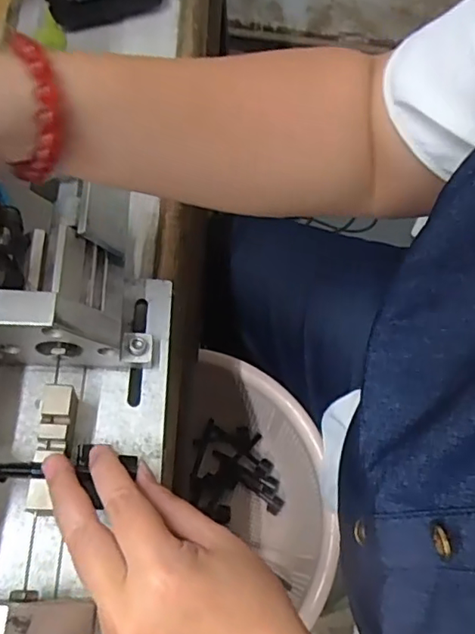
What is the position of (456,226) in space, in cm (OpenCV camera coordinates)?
(8.6, -3.5, 21.6)

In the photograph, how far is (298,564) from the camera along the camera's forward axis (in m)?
0.561

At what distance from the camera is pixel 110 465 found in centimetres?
29.7

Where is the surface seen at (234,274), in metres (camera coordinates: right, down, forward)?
(-0.004, -0.045, 0.584)

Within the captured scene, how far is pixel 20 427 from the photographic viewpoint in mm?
343

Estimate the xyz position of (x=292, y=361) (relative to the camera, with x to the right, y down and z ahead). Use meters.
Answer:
(0.055, 0.045, 0.561)

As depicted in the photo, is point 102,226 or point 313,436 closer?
point 102,226

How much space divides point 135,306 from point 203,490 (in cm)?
29.4

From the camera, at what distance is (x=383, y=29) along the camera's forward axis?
4.180ft

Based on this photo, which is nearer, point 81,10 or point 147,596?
point 147,596

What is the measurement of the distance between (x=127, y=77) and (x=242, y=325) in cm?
36.8

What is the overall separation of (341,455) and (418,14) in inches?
44.47

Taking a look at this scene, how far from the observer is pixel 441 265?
226 millimetres

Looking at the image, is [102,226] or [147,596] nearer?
[147,596]

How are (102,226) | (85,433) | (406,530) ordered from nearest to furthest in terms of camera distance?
(406,530), (85,433), (102,226)

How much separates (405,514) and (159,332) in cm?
20.6

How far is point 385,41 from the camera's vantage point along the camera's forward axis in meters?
1.288

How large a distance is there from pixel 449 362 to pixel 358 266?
270mm

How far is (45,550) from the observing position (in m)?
0.319

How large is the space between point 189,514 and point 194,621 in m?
0.056

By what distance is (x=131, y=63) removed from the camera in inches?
9.81

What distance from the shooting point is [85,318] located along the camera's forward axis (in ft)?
1.056

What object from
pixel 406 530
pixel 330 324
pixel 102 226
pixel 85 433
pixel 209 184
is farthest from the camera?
pixel 330 324
